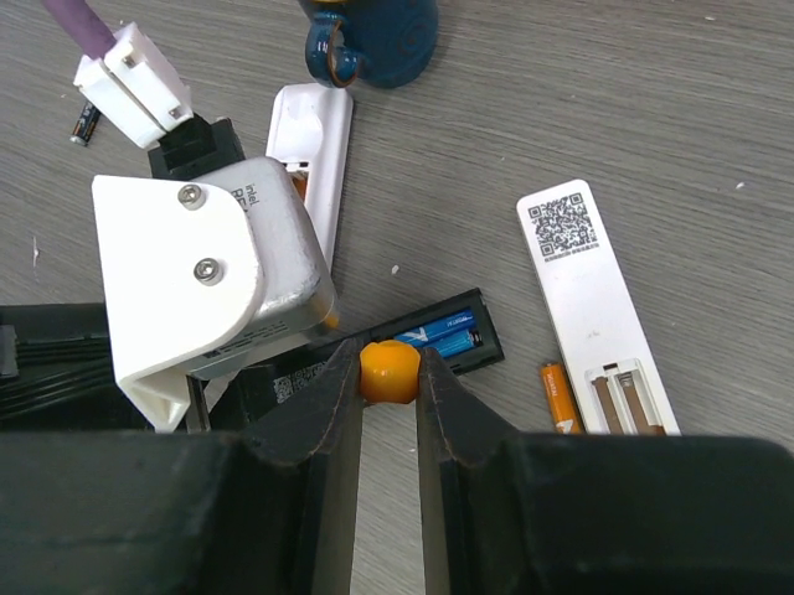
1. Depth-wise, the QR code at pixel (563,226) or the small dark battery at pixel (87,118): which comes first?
the QR code
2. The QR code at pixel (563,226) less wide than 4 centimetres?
yes
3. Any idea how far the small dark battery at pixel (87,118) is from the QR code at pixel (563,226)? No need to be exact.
35 centimetres
